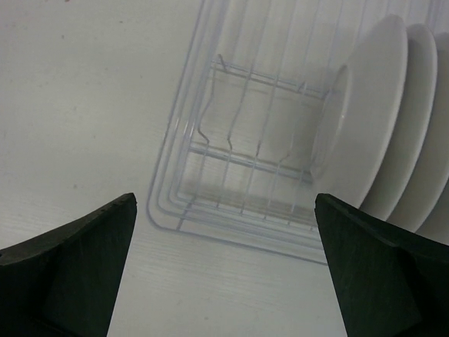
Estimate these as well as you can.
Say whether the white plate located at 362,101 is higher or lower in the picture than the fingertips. higher
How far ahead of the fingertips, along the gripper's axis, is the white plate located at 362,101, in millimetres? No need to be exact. 96
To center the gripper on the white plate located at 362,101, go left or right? right
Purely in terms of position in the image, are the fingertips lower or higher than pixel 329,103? lower
